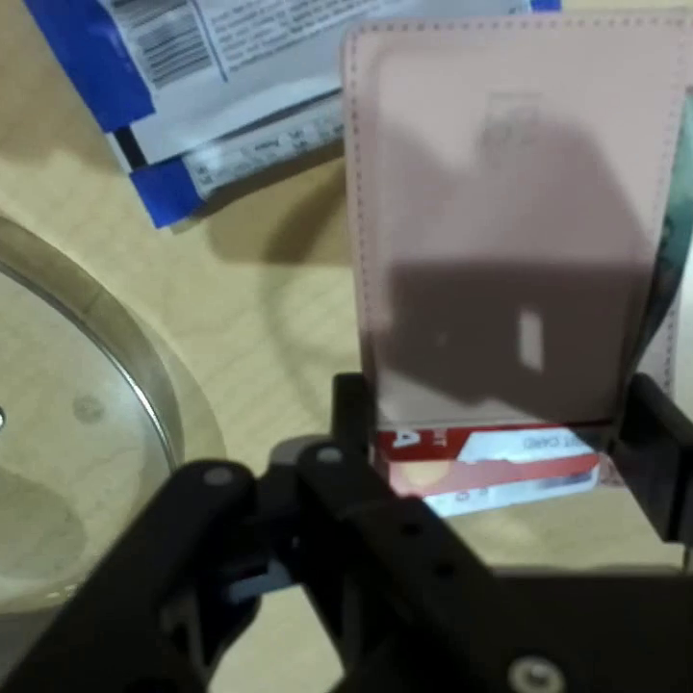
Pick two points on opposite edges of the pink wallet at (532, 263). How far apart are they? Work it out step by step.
True size ~ 6.8 cm
Edges: (355, 271), (687, 257)
Size in pixels = sqrt((687 - 355)**2 + (271 - 257)**2) = 332 px
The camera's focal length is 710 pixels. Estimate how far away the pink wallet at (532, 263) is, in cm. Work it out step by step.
Depth = focal length * true size / size in pixels = 710 * 6.8 / 332 = 14.5 cm
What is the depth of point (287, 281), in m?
0.248
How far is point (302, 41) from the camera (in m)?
0.194
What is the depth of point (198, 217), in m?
0.236
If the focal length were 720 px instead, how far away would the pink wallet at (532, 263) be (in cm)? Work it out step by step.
Depth = focal length * true size / size in pixels = 720 * 6.8 / 332 = 14.7 cm
